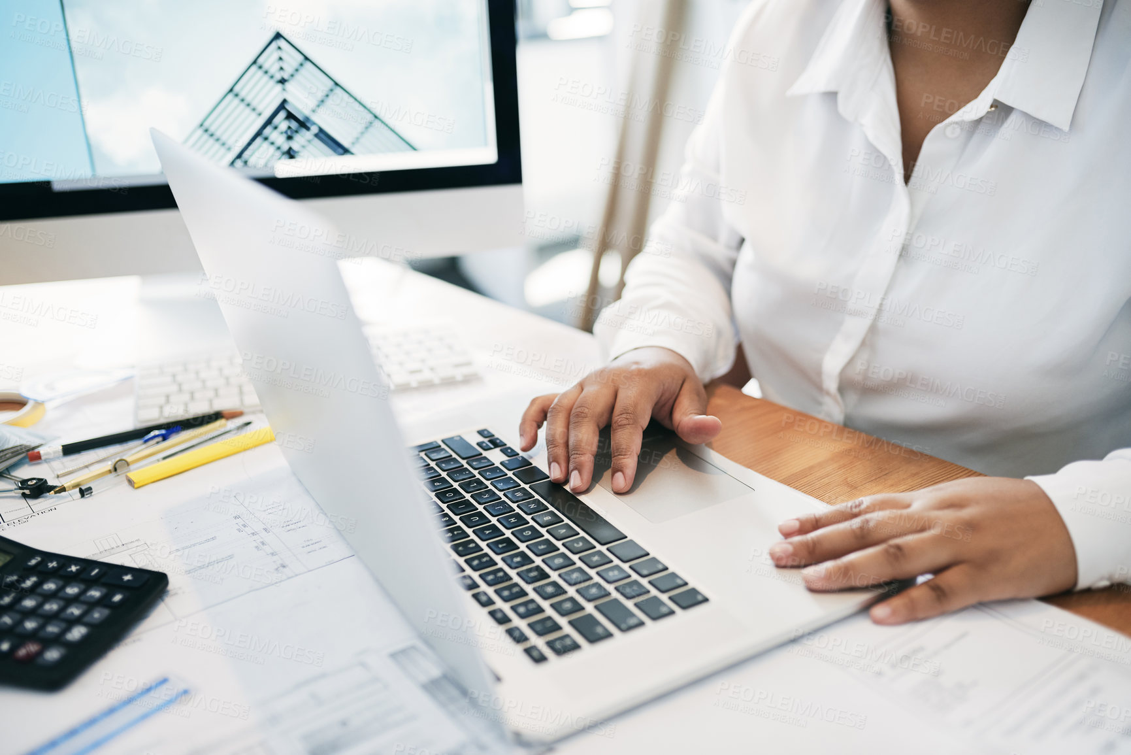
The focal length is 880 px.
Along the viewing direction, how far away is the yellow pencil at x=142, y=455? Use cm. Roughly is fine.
Around 57 cm
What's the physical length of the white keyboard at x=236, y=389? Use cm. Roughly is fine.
Around 25 cm
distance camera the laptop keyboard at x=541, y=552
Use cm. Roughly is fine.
Around 45 cm
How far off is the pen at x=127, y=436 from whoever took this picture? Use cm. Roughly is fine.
Around 59 cm
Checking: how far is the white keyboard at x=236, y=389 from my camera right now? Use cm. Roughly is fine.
Around 64 cm
